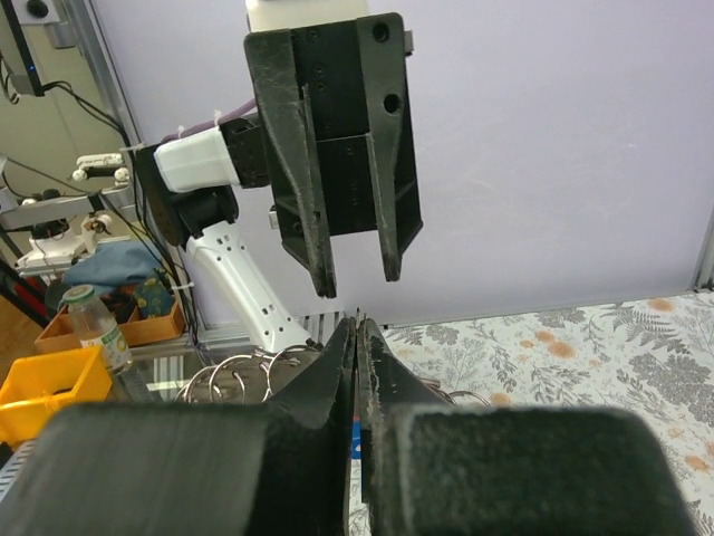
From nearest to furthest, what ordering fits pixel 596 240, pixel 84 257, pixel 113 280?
pixel 596 240
pixel 113 280
pixel 84 257

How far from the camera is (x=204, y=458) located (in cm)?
3.2

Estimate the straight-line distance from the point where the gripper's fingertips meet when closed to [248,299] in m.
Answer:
0.409

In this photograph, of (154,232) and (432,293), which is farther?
(432,293)

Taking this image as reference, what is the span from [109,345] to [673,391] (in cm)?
89.2

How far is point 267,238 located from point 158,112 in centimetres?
26.8

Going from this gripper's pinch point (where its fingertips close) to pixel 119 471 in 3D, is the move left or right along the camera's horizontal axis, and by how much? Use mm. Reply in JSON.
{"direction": "left", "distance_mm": 17}

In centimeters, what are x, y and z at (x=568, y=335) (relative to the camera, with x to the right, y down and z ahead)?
(35.5, 10.7, 74.4)

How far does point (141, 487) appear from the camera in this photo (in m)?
0.031

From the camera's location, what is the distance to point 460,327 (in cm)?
80.1

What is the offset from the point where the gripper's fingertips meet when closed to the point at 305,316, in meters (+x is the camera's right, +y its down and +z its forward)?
(-0.112, 0.070, 0.738)

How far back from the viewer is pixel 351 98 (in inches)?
7.89

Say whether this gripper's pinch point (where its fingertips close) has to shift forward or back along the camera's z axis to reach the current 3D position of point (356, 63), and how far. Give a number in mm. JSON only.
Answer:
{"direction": "forward", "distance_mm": 44}

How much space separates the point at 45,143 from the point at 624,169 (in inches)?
98.14

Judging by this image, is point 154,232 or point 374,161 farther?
point 154,232

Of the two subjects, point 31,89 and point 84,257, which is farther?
point 84,257

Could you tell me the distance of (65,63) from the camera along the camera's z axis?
662 mm

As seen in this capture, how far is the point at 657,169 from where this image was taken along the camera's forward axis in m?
0.761

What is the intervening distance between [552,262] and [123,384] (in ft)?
2.701

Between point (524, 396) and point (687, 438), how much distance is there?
19.8 centimetres

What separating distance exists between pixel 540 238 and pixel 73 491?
871 mm

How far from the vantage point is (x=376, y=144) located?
0.184 metres

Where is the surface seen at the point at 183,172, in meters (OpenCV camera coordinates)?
(-0.192, -0.109, 0.470)

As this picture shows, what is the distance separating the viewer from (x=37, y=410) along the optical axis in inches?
25.10

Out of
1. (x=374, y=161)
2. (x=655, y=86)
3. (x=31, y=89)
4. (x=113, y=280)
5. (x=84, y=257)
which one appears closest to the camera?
(x=374, y=161)

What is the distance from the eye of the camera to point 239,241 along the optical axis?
1.824 feet

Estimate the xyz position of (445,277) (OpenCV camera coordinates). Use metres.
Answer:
(0.166, 0.009, 0.855)
